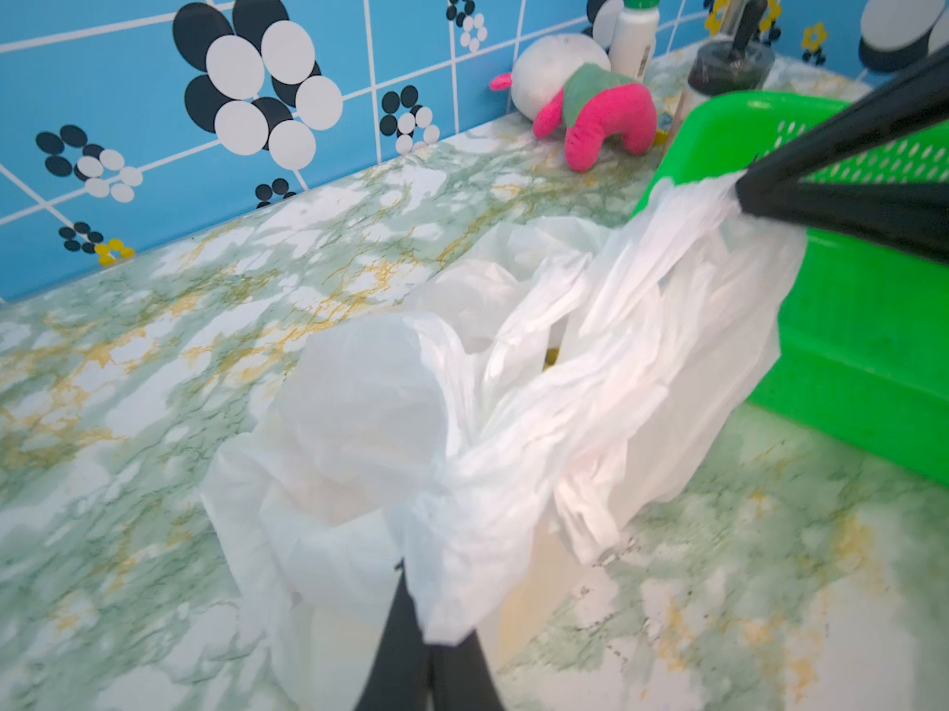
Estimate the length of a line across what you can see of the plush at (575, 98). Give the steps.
Physical size ≈ 17.6 cm
Edge pixels: (524, 51), (637, 154)
Size in pixels = √((637 - 524)² + (154 - 51)²) = 153 px
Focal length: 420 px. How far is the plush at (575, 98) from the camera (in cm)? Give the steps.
Depth = focal length · physical size / size in pixels = 420 · 17.6 / 153 = 48.3 cm
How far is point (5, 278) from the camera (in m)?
0.450
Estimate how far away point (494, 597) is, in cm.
7.6
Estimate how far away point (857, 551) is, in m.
0.239
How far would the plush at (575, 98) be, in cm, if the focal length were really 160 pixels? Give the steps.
Depth = focal length · physical size / size in pixels = 160 · 17.6 / 153 = 18.4 cm
